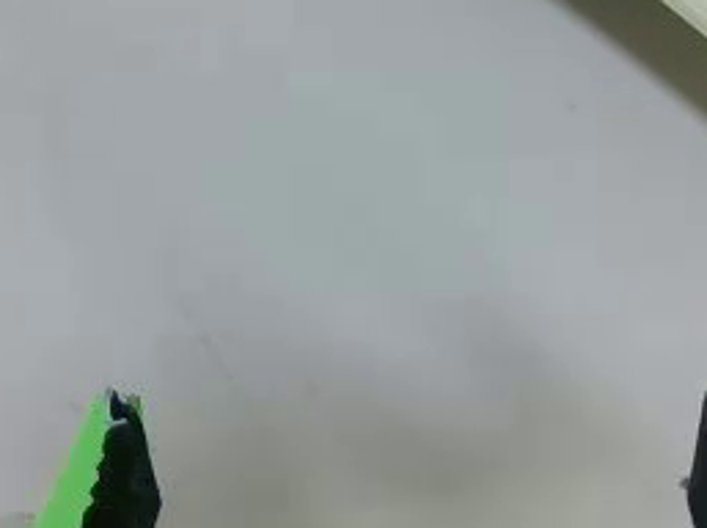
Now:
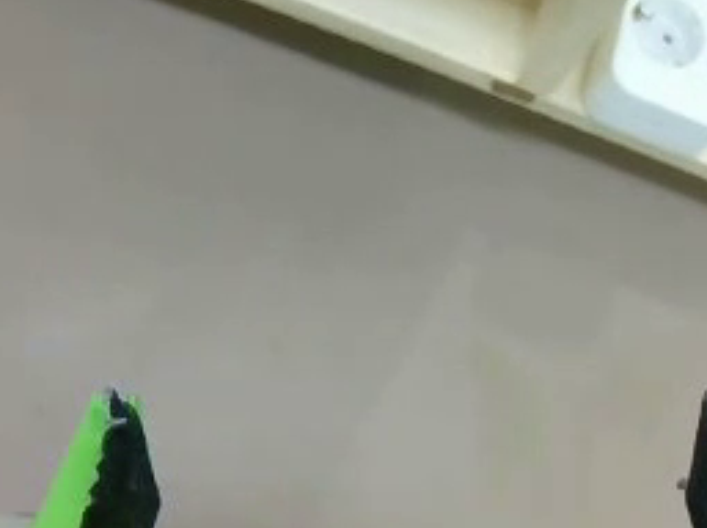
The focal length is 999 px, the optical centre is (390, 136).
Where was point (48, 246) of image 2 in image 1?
[182, 388]
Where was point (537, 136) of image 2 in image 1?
out of view
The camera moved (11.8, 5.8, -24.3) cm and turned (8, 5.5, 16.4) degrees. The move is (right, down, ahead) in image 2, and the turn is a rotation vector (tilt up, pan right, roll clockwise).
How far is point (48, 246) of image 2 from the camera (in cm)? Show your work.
Match in image 1: (182, 388)
Lens distortion: too large to triangulate
Depth ~ 46.9 cm
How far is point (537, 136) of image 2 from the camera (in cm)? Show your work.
Match in image 1: out of view, so can't triangulate
Depth ~ 52.6 cm
